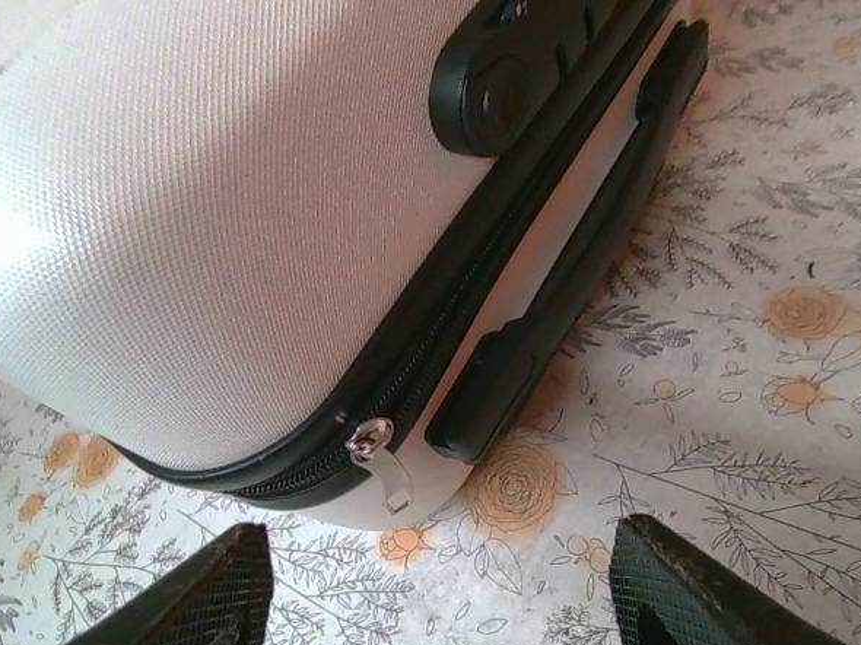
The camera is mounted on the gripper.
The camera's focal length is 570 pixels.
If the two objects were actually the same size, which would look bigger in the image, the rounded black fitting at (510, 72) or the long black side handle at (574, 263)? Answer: the rounded black fitting
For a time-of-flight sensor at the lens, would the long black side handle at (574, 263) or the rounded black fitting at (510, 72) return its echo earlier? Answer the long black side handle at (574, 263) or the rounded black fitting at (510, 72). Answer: the rounded black fitting
